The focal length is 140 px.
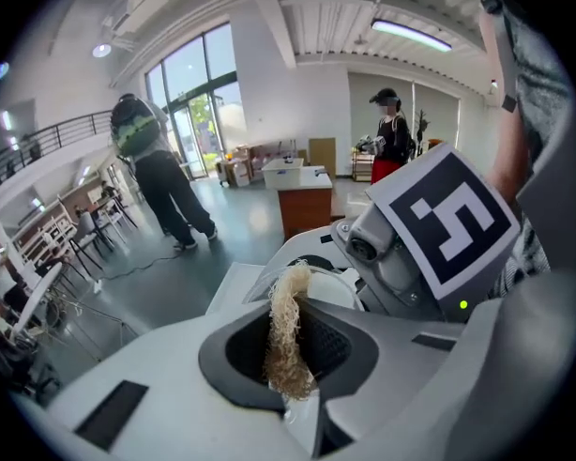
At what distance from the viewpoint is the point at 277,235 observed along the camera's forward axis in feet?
4.536

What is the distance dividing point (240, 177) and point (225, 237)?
181.2 cm

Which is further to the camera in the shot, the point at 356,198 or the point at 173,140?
the point at 173,140

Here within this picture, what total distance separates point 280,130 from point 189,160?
10.427 ft

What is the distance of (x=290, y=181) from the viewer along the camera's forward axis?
3.027ft

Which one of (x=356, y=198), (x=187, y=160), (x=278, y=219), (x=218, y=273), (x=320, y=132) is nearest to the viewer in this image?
(x=218, y=273)

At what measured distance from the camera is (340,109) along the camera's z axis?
244.9 cm

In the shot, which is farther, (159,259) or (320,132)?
(320,132)

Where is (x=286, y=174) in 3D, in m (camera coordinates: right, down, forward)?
(-0.009, -0.366, 0.883)

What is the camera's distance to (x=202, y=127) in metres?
3.202

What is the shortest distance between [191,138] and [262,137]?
2424mm

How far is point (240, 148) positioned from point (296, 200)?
2.855m

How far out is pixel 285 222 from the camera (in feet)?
4.061

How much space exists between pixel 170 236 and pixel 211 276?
1.108 m

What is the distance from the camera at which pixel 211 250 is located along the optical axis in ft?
4.157

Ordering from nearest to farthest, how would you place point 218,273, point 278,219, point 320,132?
point 218,273, point 278,219, point 320,132

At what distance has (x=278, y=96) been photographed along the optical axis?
2.429m

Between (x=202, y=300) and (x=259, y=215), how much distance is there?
1.141 meters

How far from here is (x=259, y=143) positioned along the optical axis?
10.237 ft

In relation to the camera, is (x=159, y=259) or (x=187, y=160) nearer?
(x=159, y=259)

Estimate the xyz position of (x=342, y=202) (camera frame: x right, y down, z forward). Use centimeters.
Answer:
(86.6, -44.2, 213.6)

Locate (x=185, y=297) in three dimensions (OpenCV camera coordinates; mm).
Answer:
(-754, 499, 860)

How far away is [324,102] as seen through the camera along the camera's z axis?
2.414 meters
